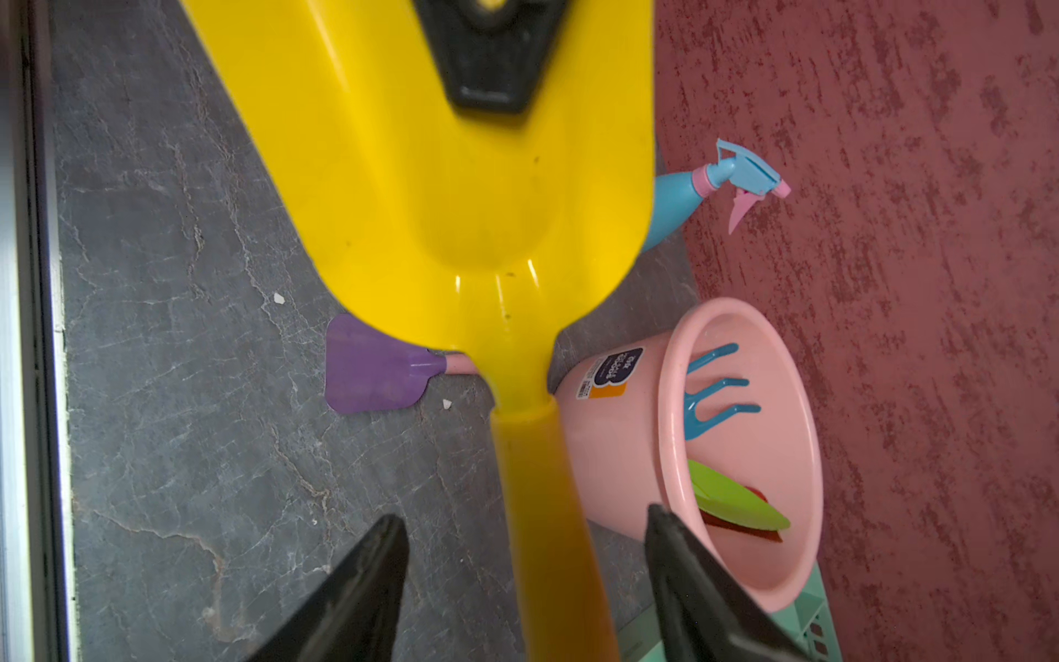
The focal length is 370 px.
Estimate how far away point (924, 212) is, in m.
0.424
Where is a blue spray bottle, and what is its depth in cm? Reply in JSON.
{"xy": [682, 189], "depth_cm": 42.0}
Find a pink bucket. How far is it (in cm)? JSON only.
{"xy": [623, 410], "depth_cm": 29.3}
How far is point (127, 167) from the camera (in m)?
0.256
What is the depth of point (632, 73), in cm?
6.2
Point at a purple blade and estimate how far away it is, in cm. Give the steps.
Position in the image: (376, 370)
Opposite edges: (325, 355), (419, 397)
Size in the image = √((419 − 325)² + (397 − 355)²) = 103 px
Physical size ≈ 8.2 cm
Distance = focal length × physical size / size in the image = 370 × 8.2 / 103 = 29.5 cm
